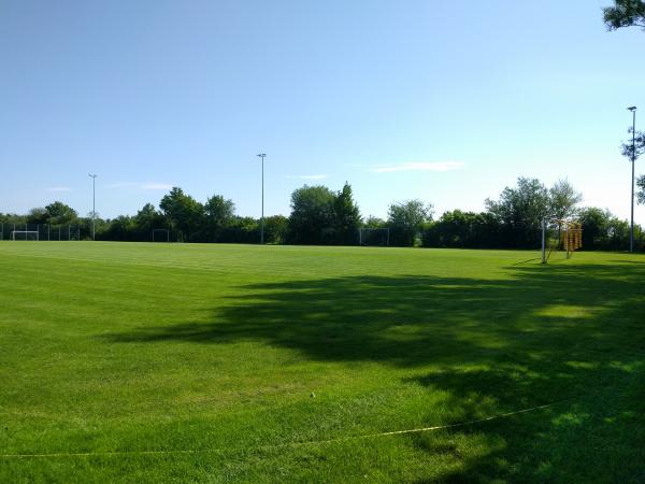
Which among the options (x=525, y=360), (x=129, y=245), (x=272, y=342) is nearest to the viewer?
(x=525, y=360)

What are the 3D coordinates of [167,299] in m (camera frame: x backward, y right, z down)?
(-11.71, -3.56, 1.32)

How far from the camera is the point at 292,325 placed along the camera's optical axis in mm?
8930

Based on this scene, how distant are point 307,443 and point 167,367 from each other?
282cm

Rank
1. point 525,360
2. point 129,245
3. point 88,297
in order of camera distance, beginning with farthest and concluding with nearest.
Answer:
point 129,245, point 88,297, point 525,360

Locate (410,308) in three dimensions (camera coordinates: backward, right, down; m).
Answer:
(-10.74, 1.84, 1.39)

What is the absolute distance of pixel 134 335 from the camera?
26.3 feet

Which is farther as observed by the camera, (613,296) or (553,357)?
(613,296)

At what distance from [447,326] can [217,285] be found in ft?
25.8

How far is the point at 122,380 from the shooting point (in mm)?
5668

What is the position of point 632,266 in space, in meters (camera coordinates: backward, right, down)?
(-26.05, 15.79, 1.23)

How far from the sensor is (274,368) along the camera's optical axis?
6152 millimetres

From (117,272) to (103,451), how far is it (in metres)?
15.2

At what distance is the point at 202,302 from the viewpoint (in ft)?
37.1

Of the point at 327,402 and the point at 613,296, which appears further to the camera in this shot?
the point at 613,296

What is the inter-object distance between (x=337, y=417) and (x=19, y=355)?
15.3 ft

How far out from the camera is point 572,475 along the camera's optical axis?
3574mm

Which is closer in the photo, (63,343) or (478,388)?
(478,388)

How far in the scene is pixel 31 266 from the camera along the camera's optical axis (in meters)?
20.7

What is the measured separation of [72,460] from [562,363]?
17.9 feet

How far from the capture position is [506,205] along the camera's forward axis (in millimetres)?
64062

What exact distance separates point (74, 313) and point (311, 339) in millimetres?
5058

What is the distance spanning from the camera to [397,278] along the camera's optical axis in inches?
690
